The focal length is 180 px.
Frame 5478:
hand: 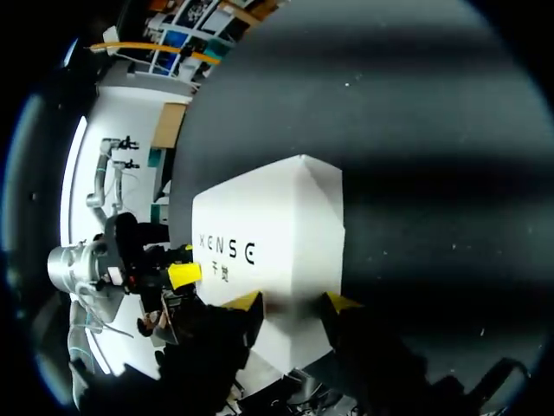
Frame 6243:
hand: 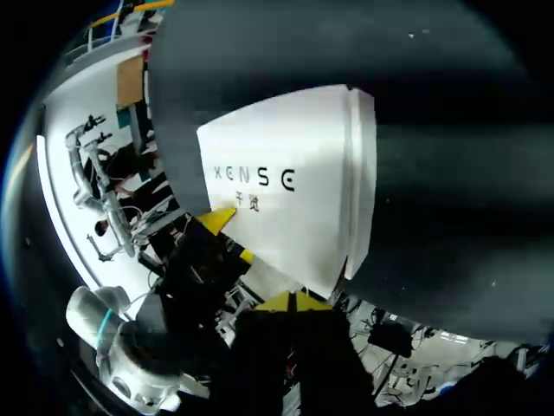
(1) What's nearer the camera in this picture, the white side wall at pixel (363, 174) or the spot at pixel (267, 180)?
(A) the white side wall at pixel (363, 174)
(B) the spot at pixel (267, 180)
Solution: (A)
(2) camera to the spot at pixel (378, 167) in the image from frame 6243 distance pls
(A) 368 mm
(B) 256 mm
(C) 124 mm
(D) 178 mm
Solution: (C)
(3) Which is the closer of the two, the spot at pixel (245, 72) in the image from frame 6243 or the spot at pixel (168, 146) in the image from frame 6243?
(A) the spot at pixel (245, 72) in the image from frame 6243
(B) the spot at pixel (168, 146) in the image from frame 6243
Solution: (A)
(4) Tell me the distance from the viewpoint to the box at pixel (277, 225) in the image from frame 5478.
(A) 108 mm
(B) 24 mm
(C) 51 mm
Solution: (A)
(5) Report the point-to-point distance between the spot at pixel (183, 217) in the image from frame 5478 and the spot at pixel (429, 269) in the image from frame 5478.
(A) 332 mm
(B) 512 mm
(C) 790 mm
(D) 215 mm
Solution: (B)
